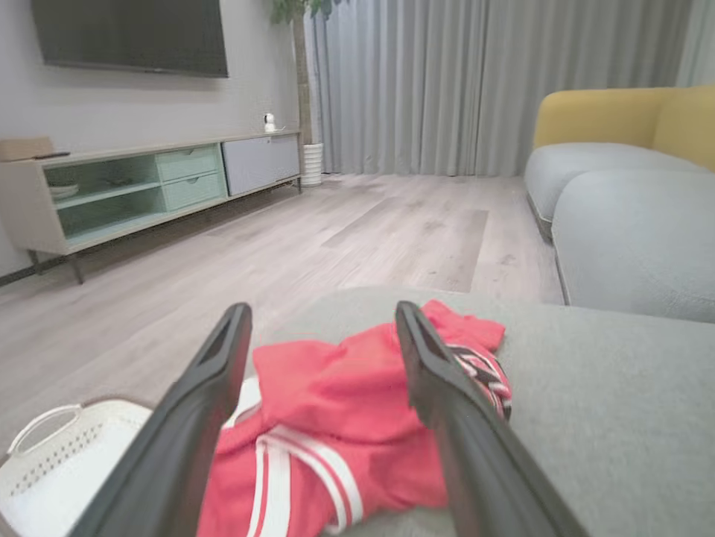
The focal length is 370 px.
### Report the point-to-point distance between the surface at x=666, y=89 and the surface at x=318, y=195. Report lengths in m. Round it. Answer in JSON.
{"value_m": 2.3}

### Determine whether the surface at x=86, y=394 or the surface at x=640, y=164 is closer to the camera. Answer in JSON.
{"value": "surface at x=86, y=394"}

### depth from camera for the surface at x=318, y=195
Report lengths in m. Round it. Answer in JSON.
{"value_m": 3.0}

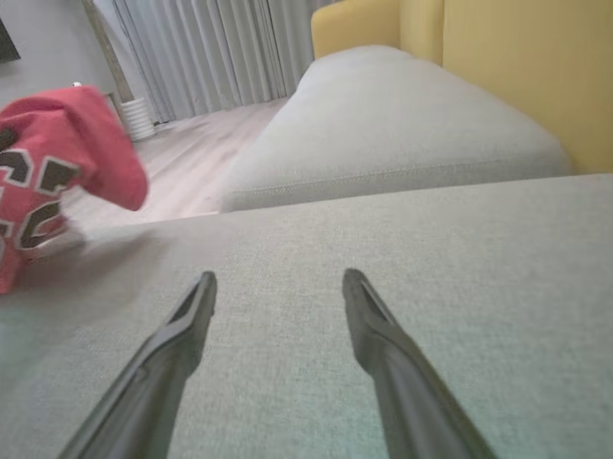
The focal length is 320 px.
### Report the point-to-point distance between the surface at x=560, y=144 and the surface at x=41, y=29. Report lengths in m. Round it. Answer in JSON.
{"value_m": 3.4}

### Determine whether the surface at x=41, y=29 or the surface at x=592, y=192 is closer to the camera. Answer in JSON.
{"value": "surface at x=592, y=192"}

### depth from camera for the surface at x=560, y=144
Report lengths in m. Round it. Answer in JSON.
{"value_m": 0.5}

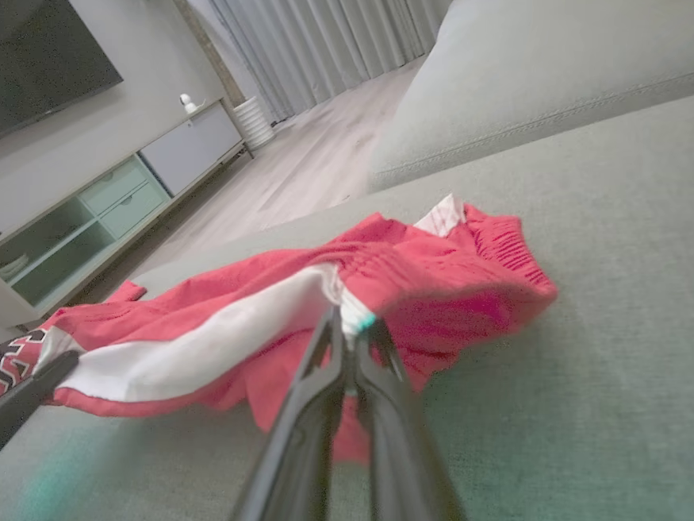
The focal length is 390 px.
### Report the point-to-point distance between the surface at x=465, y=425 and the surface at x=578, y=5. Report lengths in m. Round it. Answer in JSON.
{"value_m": 0.8}

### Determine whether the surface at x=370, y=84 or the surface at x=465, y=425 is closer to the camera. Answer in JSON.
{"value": "surface at x=465, y=425"}

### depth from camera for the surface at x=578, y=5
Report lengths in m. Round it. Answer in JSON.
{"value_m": 0.7}

